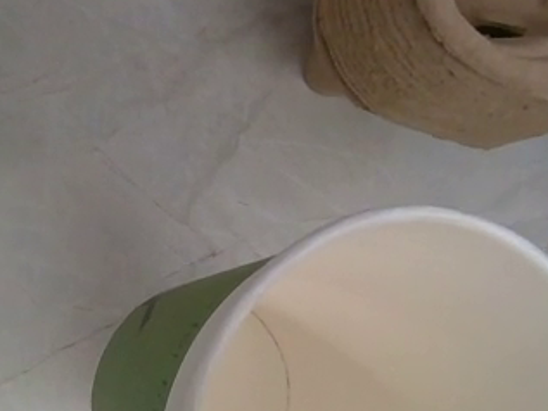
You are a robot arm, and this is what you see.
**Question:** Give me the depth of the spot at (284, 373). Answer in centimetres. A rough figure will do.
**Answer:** Its depth is about 19 centimetres.

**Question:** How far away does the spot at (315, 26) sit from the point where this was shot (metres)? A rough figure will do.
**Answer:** 0.23 metres or so.

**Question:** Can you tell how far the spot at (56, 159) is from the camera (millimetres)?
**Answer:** Its depth is about 227 millimetres.

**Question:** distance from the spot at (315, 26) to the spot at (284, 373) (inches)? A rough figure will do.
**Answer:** Approximately 4 inches.

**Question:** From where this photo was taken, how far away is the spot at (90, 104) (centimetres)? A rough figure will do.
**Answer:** It's roughly 24 centimetres from the lens.

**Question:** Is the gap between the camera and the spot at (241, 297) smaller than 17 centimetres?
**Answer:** Yes.

